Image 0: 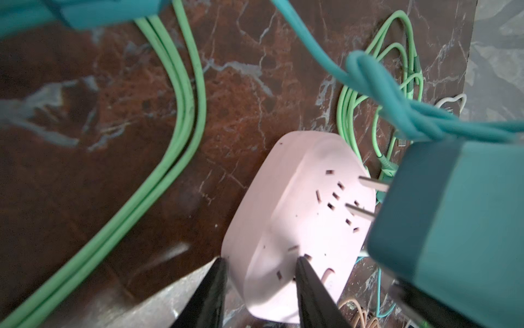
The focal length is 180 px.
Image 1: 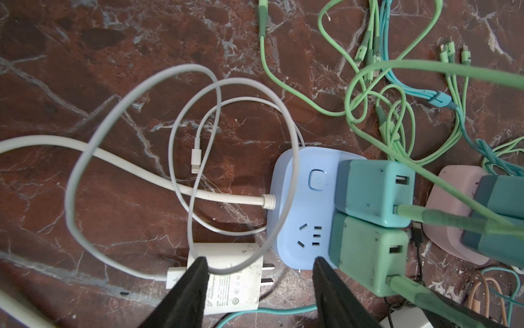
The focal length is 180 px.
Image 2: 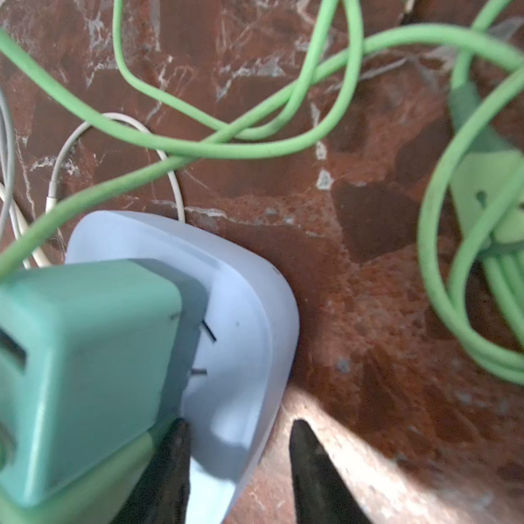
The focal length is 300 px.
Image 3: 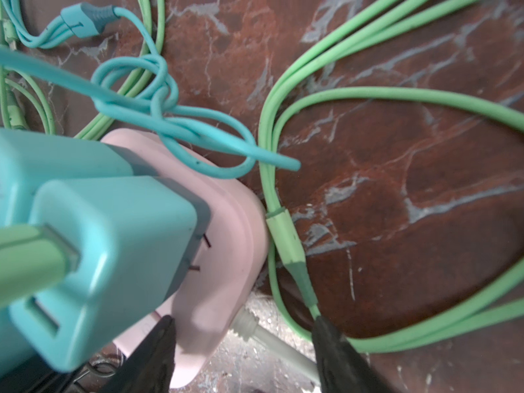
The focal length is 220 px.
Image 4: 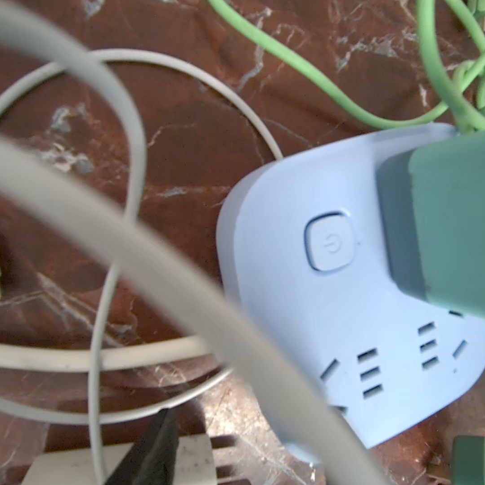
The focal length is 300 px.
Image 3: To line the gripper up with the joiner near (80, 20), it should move 9.4 cm to the left and 11.7 cm up.
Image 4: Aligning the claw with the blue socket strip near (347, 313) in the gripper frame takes 3.2 cm to the right and 2.9 cm up.
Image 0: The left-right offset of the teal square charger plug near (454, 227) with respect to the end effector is 4.6 cm to the right.
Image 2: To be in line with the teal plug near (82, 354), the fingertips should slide 2.7 cm to the left.
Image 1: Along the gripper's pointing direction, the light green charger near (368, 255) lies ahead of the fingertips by 2.3 cm.
